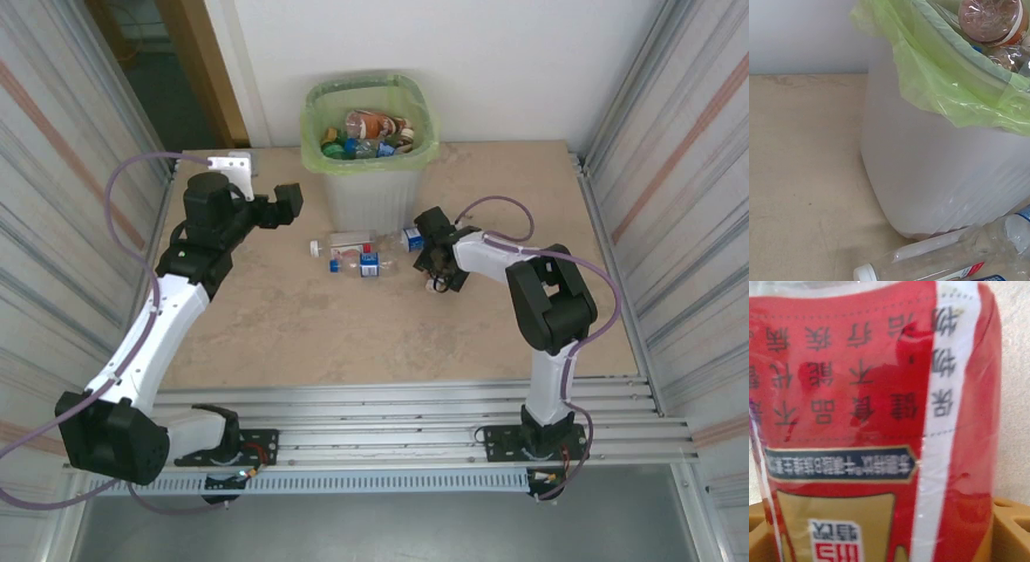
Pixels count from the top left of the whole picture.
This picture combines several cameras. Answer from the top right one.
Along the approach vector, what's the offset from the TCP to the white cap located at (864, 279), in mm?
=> Roughly 134 mm.
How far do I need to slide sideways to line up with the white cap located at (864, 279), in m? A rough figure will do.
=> Just about 0.03 m left.
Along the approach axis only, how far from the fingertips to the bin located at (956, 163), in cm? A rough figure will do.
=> 13 cm ahead.
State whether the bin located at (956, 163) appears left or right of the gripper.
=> Going by the photo, right.
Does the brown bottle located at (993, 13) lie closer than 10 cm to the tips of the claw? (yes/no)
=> no
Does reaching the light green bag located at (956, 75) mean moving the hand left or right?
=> My answer: right.
